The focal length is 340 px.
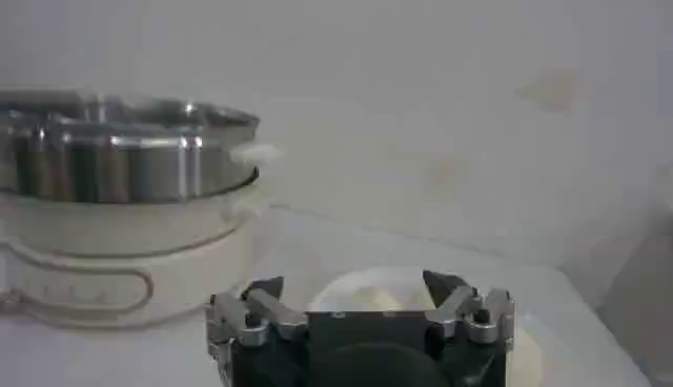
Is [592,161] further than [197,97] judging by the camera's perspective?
No

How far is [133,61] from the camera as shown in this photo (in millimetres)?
753

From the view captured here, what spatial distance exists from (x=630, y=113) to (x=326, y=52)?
1.833 feet

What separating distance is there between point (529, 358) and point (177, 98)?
0.79m

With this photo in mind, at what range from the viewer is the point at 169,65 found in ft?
2.43

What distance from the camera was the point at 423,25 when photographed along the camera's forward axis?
2.033 feet

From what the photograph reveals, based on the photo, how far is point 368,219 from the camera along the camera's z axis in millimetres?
744

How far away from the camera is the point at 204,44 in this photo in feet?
2.34

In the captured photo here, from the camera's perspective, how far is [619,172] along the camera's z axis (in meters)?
0.63

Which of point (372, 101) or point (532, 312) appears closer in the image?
point (532, 312)

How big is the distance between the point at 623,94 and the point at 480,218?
32.3 centimetres

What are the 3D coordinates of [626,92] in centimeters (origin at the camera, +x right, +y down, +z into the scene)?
(49.9, -18.5, 58.8)

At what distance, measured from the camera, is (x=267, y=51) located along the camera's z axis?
2.267ft

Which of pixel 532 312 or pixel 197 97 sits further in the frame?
pixel 197 97

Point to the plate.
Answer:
(328,298)

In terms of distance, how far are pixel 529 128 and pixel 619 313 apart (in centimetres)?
44.3

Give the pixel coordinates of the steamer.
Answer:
[116, 147]

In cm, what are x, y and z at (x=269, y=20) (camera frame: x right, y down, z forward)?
(-13.7, -35.1, 67.2)

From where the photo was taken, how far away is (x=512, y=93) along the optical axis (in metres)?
0.62
